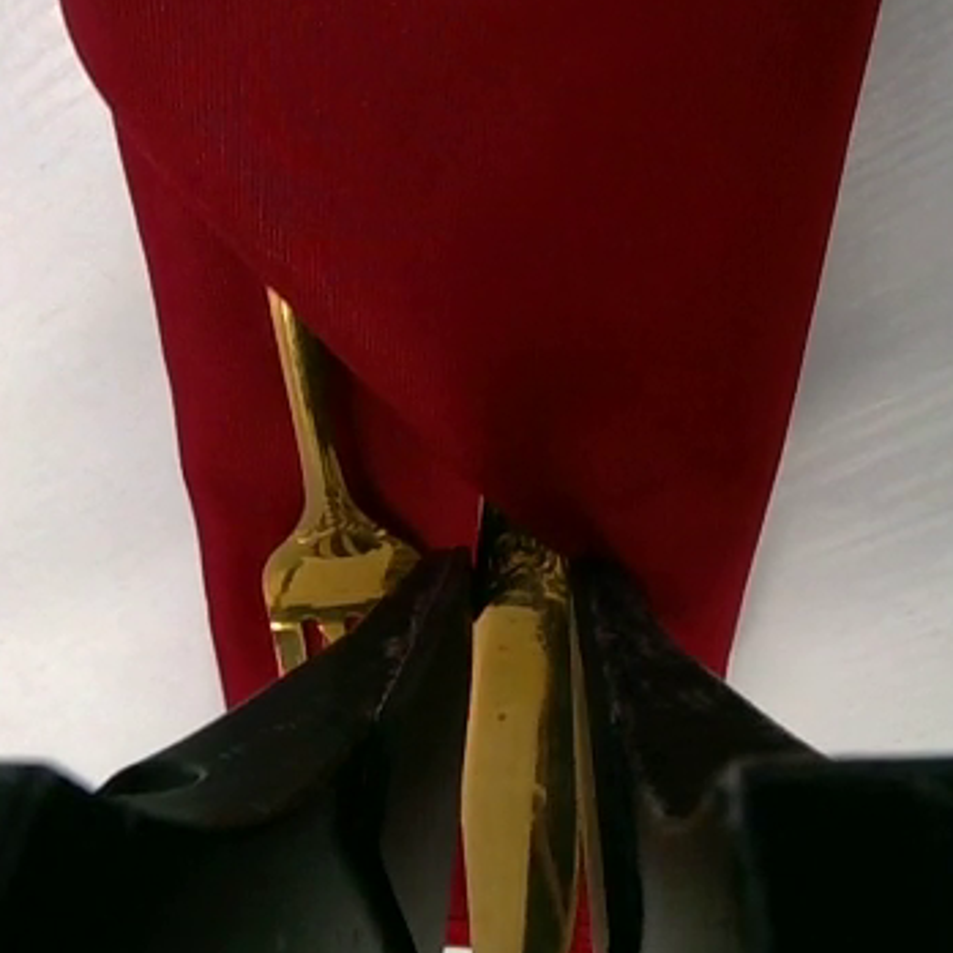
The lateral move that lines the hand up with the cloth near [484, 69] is 0.1 in to the left.
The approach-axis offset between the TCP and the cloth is 0.9 in.
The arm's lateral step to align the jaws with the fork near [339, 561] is 1.0 in to the left.
